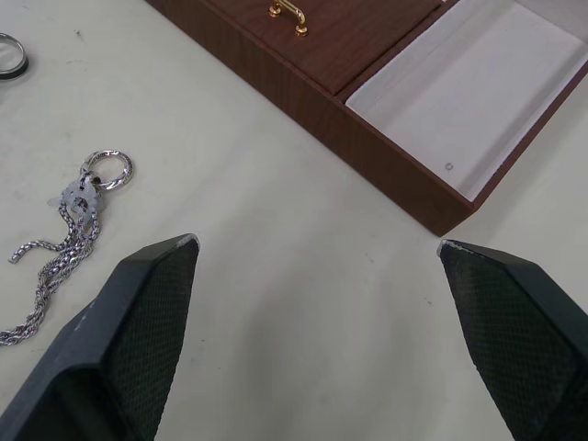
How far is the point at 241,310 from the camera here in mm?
136

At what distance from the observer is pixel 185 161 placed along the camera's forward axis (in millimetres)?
162

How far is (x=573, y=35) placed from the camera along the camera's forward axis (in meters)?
0.201

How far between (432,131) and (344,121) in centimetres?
5.1

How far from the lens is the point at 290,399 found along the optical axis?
125 millimetres

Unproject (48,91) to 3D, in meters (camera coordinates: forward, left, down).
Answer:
(0.171, 0.117, -0.062)

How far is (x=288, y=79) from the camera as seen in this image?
0.157 meters

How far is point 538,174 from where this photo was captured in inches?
6.82

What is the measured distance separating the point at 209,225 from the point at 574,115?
0.199 meters

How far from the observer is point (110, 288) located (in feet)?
0.223

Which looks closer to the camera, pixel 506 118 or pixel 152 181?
pixel 152 181

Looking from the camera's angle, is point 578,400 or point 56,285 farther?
point 56,285

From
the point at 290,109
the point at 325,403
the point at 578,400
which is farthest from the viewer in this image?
the point at 290,109

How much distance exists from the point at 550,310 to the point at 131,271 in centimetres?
8.0

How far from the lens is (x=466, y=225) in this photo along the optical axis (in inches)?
6.27

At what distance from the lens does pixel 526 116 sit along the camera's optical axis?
0.590ft

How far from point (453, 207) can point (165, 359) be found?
112 millimetres

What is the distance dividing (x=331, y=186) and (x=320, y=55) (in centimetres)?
5.7

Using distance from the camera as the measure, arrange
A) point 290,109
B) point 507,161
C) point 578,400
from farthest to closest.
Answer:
point 290,109 > point 507,161 > point 578,400

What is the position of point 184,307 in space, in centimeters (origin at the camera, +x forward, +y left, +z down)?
(9.0, 2.7, 2.2)

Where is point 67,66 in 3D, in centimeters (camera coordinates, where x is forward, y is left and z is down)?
(17.8, 11.2, -7.7)

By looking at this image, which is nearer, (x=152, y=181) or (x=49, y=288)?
(x=49, y=288)

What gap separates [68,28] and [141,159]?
9.5cm
